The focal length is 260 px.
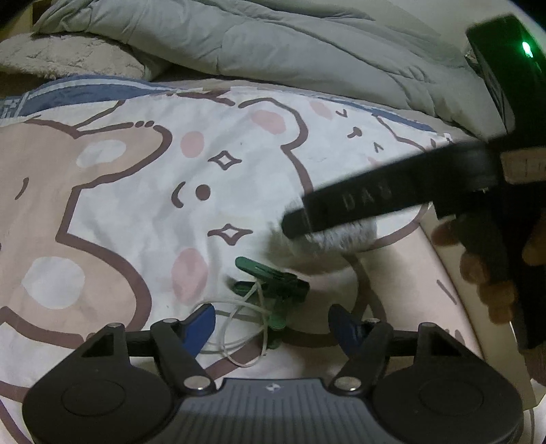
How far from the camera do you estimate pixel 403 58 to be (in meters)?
0.520

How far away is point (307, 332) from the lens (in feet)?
0.558

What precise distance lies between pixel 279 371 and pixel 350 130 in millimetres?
345

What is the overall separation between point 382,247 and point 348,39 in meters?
0.605

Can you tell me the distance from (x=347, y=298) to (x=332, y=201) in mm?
118

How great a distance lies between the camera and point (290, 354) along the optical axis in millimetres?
158

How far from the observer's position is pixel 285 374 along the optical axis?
0.149m

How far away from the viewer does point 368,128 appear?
0.367 m

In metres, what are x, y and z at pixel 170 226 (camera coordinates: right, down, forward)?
(-0.086, -0.019, 0.205)

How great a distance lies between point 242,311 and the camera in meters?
0.170

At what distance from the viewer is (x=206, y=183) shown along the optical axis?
24.0 cm

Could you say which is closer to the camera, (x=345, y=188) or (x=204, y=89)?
(x=345, y=188)

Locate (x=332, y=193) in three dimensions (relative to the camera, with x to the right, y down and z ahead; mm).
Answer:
(24, -22, 99)

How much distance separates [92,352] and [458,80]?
1223 millimetres

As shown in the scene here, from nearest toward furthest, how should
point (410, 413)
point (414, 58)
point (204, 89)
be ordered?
point (410, 413) < point (204, 89) < point (414, 58)

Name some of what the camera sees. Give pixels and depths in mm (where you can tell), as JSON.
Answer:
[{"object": "crumpled grey duvet", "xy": [273, 44], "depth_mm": 419}, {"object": "bear-print sheet", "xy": [119, 205], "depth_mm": 204}, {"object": "green clip", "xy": [273, 283], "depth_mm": 171}, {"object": "fluffy pillow", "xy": [68, 58]}]

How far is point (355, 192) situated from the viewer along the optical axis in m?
0.094

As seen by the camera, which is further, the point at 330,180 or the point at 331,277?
the point at 330,180
